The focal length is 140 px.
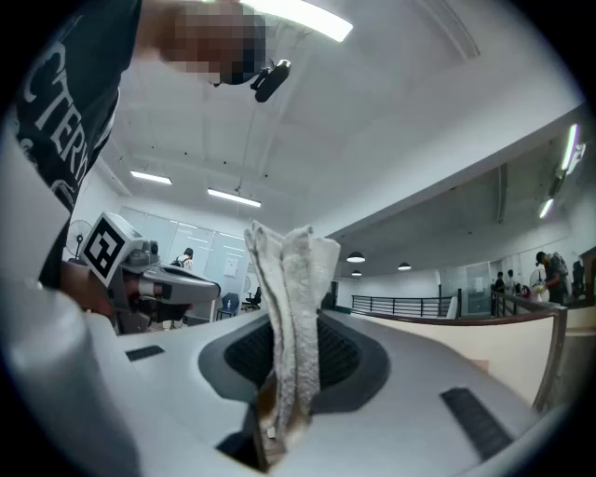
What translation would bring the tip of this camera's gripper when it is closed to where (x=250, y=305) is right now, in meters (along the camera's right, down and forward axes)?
(-1.866, 2.542, 4.810)

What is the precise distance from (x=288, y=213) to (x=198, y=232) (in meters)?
2.610

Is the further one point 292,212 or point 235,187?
point 292,212

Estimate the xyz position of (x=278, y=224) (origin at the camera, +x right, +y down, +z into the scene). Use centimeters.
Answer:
(-60.0, -39.3, 414.0)

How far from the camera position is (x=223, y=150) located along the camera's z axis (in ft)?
8.514

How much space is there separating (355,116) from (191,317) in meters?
5.077

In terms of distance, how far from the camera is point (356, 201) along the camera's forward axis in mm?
1912

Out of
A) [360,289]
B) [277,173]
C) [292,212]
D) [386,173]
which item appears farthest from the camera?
[360,289]

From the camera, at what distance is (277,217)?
4173mm

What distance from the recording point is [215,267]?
3.174 meters

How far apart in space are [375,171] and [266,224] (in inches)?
122.12

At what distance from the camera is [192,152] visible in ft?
8.427

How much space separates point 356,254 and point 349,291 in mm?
5199

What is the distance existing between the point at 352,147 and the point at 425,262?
4.855 meters

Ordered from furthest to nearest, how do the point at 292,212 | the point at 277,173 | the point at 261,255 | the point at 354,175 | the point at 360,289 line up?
the point at 360,289, the point at 292,212, the point at 277,173, the point at 354,175, the point at 261,255

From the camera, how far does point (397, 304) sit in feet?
16.832

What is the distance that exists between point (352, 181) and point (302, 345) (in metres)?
2.360

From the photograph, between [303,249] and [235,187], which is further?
[235,187]

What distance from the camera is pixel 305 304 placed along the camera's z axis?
0.305ft

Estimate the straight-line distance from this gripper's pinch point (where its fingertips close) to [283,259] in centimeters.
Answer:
4.0

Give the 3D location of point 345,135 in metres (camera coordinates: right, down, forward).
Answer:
(0.837, -1.856, 2.174)

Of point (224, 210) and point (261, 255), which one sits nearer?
point (261, 255)

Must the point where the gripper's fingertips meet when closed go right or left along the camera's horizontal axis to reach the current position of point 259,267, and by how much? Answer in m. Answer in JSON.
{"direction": "left", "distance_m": 0.020}

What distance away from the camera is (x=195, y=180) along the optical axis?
3198 millimetres

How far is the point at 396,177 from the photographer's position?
1.351m

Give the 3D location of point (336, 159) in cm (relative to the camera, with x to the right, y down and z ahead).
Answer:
(77.3, -159.7, 263.5)

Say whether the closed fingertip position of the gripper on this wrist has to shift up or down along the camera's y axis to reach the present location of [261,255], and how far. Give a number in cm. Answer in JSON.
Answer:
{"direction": "up", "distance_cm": 4.0}
